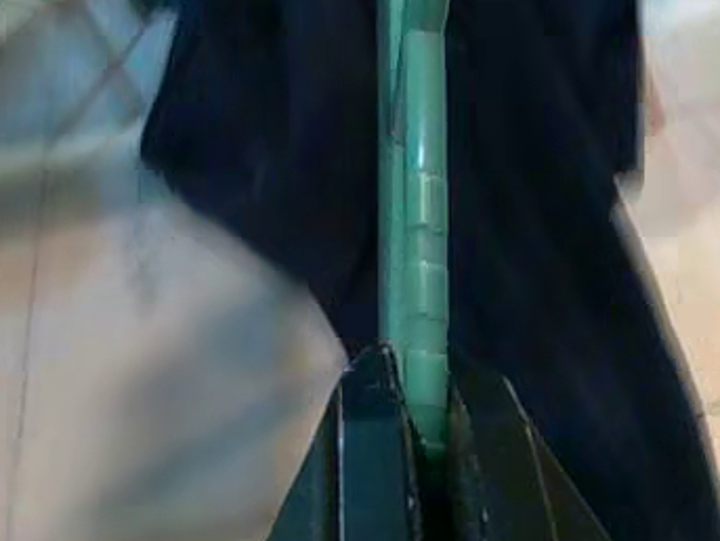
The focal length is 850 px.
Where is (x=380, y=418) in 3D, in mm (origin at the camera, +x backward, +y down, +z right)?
(-81, 14, 2)

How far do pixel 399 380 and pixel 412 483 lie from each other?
1.4cm

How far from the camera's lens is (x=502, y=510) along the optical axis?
0.075 meters

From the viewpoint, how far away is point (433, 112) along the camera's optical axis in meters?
0.099

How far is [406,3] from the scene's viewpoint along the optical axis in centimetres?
10.0

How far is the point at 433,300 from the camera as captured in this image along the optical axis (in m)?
0.092

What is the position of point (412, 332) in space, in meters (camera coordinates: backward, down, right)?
(-0.090, 0.006, 0.005)

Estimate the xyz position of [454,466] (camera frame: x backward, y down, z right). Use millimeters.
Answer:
(-82, 19, 9)

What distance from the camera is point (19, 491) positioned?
1047 millimetres

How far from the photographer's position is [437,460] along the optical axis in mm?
87

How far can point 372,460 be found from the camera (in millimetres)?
77

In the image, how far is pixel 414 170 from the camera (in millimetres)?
97

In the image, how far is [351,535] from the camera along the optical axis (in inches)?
2.80
